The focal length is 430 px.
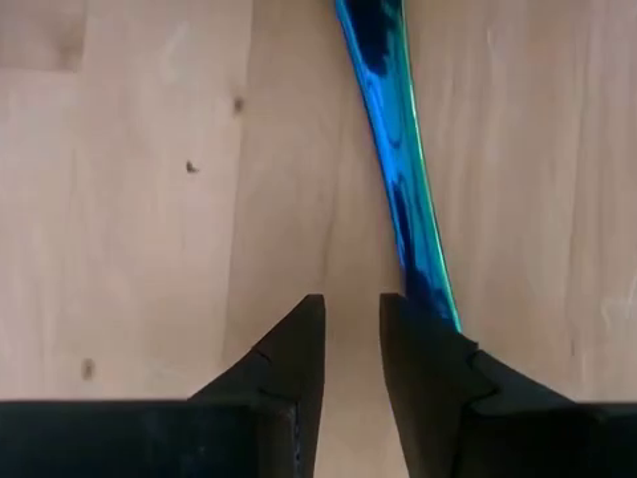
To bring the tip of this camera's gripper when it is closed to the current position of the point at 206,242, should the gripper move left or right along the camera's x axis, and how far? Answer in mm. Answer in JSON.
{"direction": "left", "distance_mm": 42}

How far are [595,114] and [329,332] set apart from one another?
9.9cm

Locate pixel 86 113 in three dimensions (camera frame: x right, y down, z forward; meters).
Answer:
(-0.068, -0.037, 0.125)

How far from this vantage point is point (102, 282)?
0.12 metres

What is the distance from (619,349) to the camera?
12.2 centimetres

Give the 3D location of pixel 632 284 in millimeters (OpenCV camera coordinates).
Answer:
(90, 13, 122)

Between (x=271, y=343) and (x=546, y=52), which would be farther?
(x=546, y=52)

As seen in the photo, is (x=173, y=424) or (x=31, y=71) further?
(x=31, y=71)

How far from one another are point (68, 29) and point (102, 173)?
0.144 ft

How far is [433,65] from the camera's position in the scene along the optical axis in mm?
124

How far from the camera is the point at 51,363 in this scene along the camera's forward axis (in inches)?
4.83

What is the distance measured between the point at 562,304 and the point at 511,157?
4.5cm

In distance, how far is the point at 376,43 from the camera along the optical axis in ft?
0.40

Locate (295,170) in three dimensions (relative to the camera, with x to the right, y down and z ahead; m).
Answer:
(-0.007, -0.020, 0.124)

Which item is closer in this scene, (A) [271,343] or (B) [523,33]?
(A) [271,343]

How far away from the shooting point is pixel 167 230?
0.405ft

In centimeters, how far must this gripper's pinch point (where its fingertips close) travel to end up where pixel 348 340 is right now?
1.6

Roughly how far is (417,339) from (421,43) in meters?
0.09

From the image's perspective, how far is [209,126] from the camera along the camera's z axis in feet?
0.41

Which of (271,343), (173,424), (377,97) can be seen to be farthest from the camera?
(377,97)

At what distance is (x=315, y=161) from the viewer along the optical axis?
124 millimetres

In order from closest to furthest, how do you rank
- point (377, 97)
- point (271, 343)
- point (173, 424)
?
point (173, 424) → point (271, 343) → point (377, 97)

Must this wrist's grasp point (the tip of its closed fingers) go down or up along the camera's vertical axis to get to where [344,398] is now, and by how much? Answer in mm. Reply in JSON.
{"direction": "down", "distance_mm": 26}

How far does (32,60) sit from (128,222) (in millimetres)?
56

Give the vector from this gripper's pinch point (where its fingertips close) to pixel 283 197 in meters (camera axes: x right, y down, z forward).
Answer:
(-0.020, -0.032, 0.014)

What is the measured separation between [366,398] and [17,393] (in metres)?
0.10

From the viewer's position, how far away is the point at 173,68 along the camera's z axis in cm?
12.5
